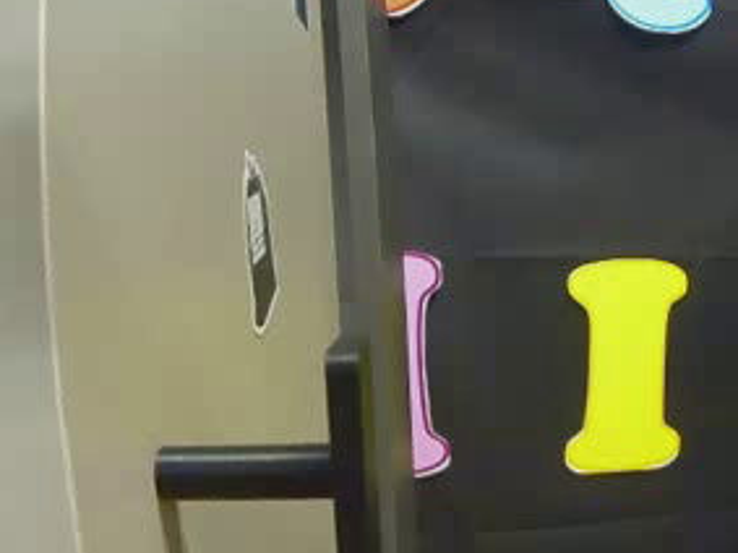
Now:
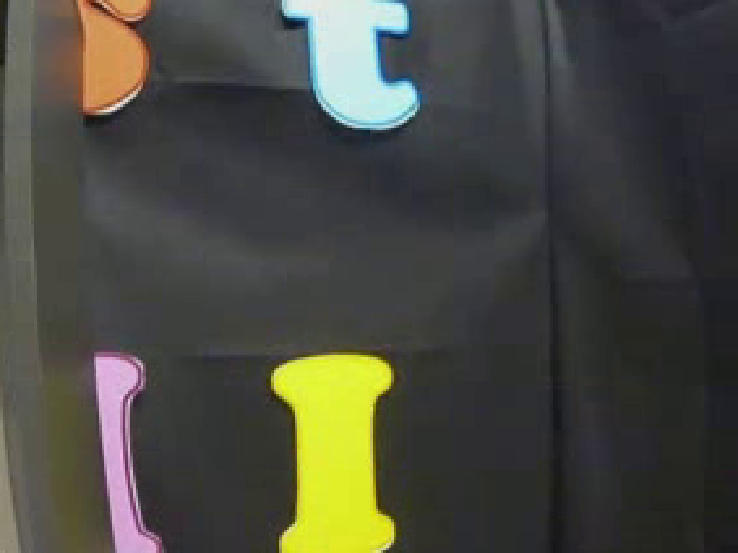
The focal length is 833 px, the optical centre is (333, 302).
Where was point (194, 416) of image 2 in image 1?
[488, 318]
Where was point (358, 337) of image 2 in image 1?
[654, 243]
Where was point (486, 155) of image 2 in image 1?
out of view
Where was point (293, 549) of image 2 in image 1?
[578, 458]
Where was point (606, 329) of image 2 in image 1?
out of view
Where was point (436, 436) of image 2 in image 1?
[726, 348]
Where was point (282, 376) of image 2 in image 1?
[579, 279]
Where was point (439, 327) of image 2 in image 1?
[734, 235]
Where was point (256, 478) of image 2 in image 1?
[547, 383]
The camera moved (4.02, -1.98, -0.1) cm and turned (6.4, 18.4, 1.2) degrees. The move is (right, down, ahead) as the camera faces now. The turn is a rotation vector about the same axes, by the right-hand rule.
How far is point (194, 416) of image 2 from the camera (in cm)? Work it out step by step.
In image 1: (488, 318)
Lens distortion: too large to triangulate
Depth by eye ≈ 97.7 cm
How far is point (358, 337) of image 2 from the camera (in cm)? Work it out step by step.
In image 1: (654, 243)
Lens distortion: too large to triangulate
Depth by eye ≈ 104.0 cm
